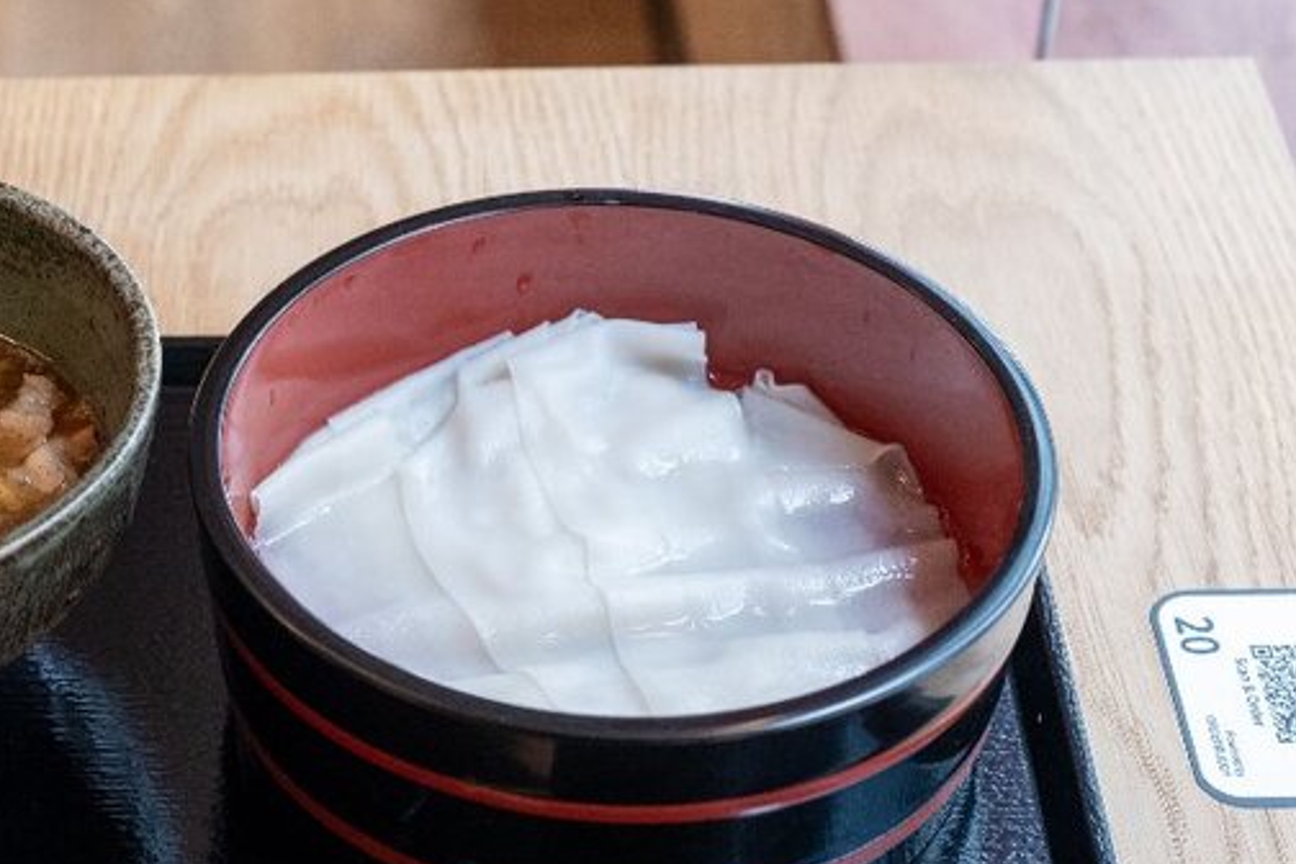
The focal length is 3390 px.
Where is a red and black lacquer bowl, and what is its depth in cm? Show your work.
Pixel: (592, 770)
Edges: (199, 507), (1024, 615)
Apparent size = sqrt((1024 - 199)^2 + (615 - 507)^2) = 832 px
True size: about 18.8 cm
Depth = focal length * true size / apparent size = 3390 * 18.8 / 832 = 76.6 cm
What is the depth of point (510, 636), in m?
0.77
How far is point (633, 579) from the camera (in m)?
0.78
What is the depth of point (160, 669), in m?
0.86
